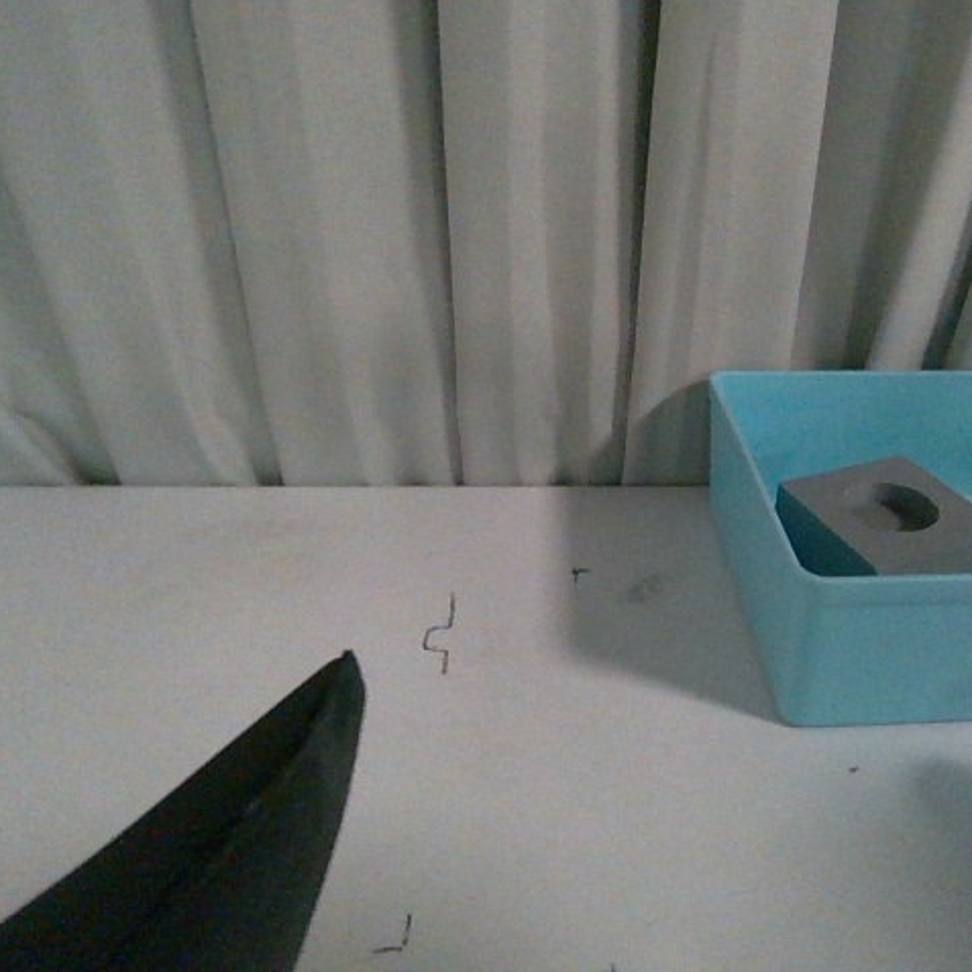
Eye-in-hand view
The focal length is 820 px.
How close are the fingertips to the round-recessed gray cube @ (869,518), distance-wise? -> ~0.385 meters.
How far must the fingertips go to be at the blue box @ (901,646)? -> ~0.316 meters.
